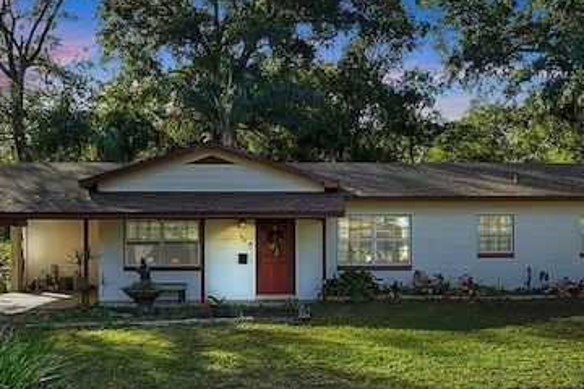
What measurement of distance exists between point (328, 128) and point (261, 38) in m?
4.43

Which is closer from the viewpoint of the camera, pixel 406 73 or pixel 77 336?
pixel 77 336

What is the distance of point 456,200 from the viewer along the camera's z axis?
15989mm

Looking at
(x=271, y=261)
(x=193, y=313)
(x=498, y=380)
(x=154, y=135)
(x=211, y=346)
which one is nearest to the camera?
(x=498, y=380)

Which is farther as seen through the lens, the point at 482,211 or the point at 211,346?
the point at 482,211

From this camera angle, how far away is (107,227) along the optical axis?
1519cm

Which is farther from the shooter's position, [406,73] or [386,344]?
[406,73]

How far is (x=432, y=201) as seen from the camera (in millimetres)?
16172

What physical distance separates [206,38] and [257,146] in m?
5.09

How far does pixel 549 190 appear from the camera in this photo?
16.5 m

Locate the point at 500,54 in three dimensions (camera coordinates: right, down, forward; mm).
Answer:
(8381, -5613, 25824)

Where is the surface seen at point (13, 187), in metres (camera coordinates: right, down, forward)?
(-7.24, -0.18, 16.04)

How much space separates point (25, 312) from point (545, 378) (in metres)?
10.7

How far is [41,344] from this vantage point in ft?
30.6

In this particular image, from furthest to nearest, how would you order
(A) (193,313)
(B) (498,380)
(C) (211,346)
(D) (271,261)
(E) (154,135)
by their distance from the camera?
(E) (154,135)
(D) (271,261)
(A) (193,313)
(C) (211,346)
(B) (498,380)

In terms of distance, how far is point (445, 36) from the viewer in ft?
90.4

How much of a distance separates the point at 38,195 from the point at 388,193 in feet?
29.0

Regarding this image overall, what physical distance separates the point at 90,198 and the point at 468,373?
10.4 m

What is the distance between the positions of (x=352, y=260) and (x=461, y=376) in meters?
8.57

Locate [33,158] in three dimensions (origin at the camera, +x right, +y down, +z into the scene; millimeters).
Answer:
(-9955, -1389, 23818)

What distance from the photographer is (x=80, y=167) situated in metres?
18.4

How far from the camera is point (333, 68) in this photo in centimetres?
2790

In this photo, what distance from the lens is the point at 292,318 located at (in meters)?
12.3
